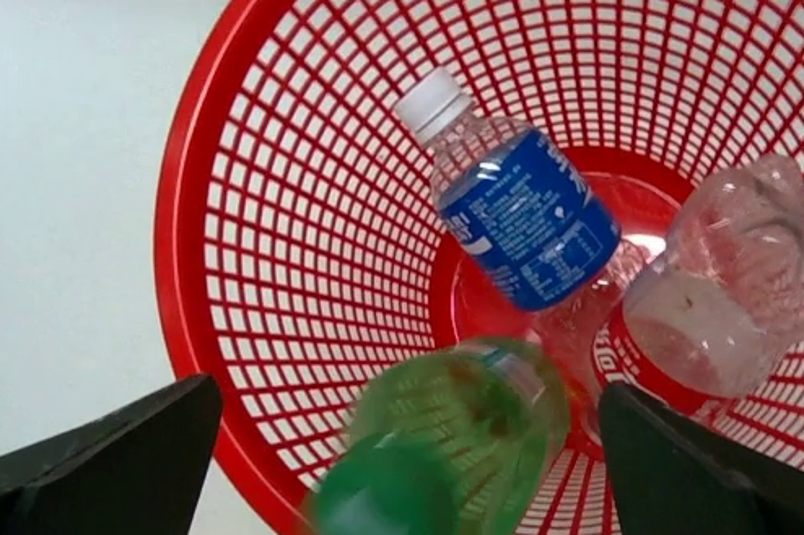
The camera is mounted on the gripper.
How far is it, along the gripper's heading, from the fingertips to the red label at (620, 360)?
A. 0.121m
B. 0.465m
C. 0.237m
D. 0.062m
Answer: A
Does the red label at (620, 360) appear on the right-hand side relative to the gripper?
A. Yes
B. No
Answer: A
